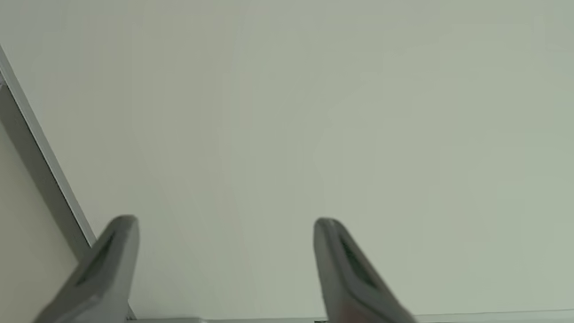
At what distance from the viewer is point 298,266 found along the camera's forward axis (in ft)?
2.59

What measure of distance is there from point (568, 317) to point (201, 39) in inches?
31.76

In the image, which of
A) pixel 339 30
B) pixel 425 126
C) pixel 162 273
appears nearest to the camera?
pixel 339 30

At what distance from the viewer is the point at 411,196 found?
0.70 metres

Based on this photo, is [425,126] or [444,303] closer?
[425,126]

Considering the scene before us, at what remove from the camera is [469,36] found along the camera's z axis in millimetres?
567

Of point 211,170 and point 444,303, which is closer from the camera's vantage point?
point 211,170

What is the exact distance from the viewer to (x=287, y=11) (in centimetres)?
55.1

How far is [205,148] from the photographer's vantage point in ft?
2.15

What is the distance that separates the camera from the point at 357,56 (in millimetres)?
582

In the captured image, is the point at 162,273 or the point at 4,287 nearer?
the point at 4,287

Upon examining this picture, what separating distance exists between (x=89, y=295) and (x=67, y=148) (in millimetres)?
658

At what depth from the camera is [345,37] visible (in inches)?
22.43

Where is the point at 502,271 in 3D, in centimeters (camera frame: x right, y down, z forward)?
(36.7, 19.0, 78.4)

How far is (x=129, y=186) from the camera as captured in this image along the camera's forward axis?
69.3 cm

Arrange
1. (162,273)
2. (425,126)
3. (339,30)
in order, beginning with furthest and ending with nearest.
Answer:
(162,273)
(425,126)
(339,30)

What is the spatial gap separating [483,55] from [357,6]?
0.547ft

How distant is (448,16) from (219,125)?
315 millimetres

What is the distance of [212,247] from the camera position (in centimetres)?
76.3

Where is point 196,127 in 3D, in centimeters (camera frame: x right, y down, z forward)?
(-13.2, -5.1, 63.4)

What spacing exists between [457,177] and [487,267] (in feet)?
0.69

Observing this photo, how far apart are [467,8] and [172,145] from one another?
1.371 ft

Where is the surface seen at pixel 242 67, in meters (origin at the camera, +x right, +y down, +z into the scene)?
(-0.059, -0.125, 0.589)
